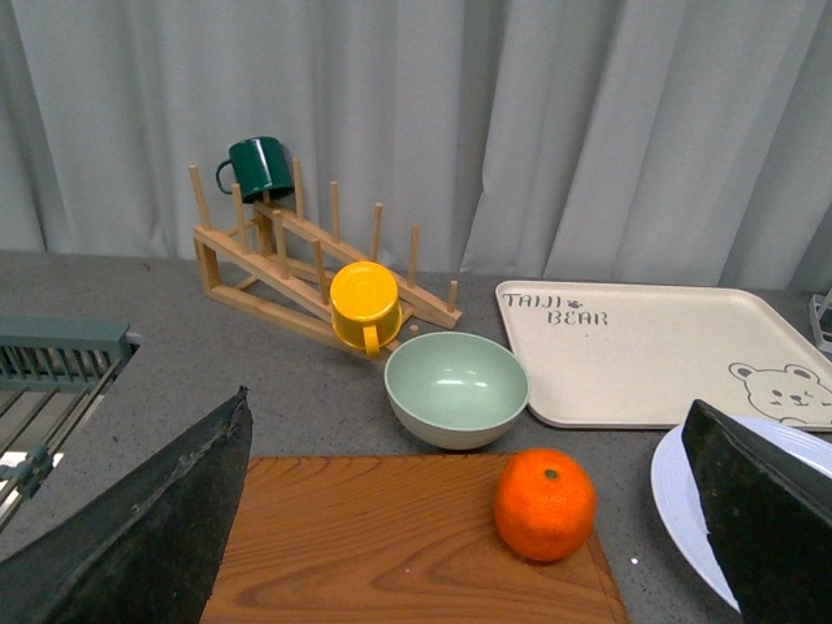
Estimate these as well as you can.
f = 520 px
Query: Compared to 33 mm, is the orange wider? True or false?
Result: True
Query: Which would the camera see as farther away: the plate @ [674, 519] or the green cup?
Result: The green cup
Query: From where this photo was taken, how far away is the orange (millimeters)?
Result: 353 mm
